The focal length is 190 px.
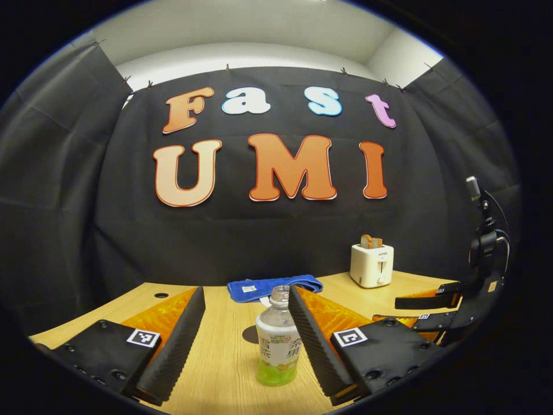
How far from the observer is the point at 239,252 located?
2.127ft

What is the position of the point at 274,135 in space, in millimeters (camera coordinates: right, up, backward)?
(1, 337, -714)

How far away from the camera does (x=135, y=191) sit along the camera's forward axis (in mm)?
623

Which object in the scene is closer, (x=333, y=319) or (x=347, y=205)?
(x=333, y=319)

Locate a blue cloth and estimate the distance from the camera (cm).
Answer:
(268, 285), 61.0 cm

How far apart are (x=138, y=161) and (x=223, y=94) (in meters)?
0.566

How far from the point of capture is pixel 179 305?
9.5 centimetres

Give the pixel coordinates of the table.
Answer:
(217, 369)

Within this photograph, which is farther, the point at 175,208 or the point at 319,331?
the point at 175,208

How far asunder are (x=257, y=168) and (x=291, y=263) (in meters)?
0.428

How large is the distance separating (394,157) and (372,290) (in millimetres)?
713

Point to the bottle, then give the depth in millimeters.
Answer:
(276, 339), 150 millimeters

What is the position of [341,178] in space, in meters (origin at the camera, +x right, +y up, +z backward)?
(0.278, 0.137, -0.735)

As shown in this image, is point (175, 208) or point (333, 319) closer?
point (333, 319)

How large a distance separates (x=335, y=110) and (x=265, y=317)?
0.983 m

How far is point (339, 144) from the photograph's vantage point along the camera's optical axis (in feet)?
2.485

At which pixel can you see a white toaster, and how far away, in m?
[370,264], 0.561 m

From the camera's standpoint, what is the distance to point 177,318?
0.078 meters

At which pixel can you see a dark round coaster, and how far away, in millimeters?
(251, 334), 334 millimeters

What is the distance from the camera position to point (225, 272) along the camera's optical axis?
0.636 m

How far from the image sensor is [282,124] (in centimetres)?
73.9

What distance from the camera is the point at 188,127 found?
696mm
